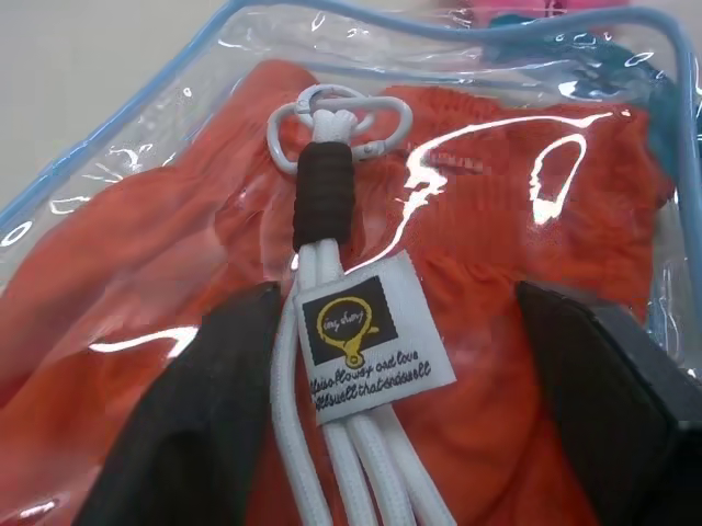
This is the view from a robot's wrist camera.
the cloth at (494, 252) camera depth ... 10.8 cm
